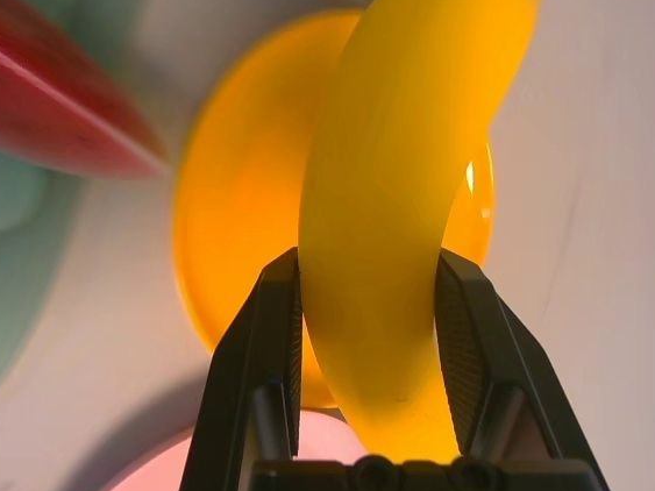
closer to viewer the spot at x=341, y=208 vs the spot at x=54, y=374: The spot at x=341, y=208.
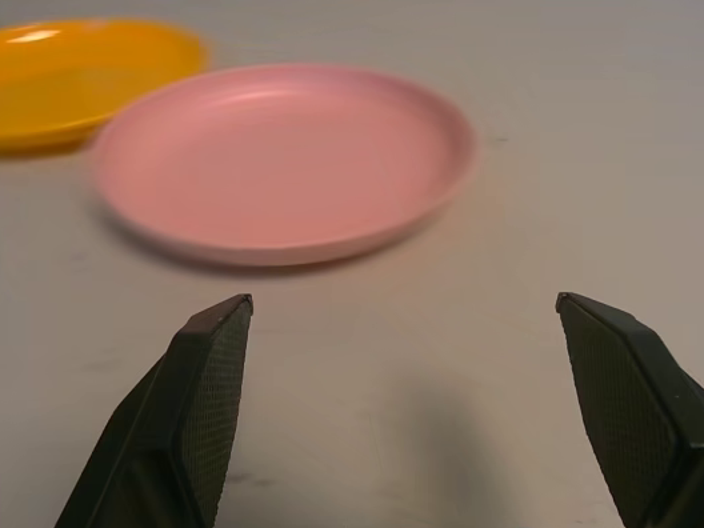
closer to viewer the spot at x=523, y=454 vs the spot at x=636, y=398: The spot at x=636, y=398.
